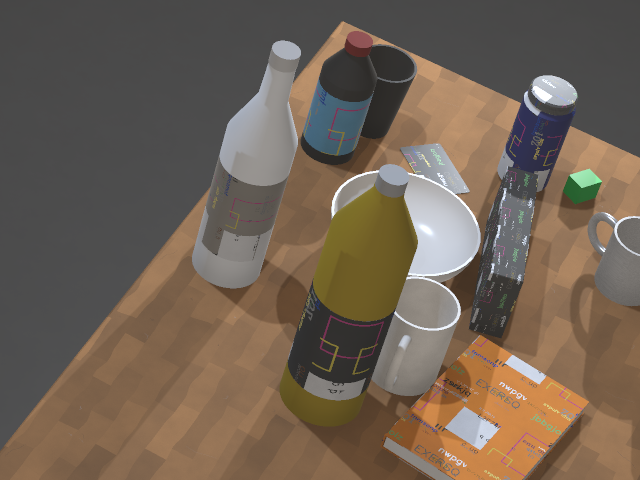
- I'd like the distance from the camera to the box at pixel (504, 252). Answer in feet. Just the number.
= 8.9
- Depth reading at the mug at pixel (618, 259), in feet? Just the number.
= 9.1
- Determine whether the bottle at pixel (351, 303) or point (491, 97) is closer to the camera.
= bottle at pixel (351, 303)
- How far does point (341, 201) lie from the point of view of this shot, in feet? Just the number.
= 9.1
